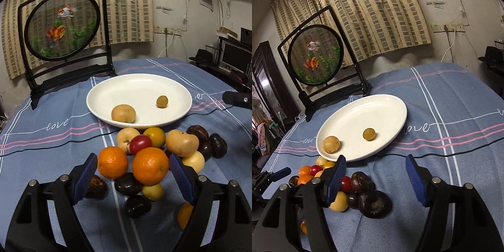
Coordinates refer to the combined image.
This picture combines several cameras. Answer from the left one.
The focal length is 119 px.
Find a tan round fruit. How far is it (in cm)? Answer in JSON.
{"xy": [124, 113], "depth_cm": 21.0}
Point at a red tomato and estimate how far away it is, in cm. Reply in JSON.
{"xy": [140, 143], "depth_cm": 15.1}
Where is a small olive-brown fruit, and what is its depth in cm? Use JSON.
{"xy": [161, 101], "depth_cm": 25.3}
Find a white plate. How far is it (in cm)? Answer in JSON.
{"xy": [183, 97], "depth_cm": 28.0}
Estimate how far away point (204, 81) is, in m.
0.374
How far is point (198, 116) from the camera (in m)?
0.242
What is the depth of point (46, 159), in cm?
16.7
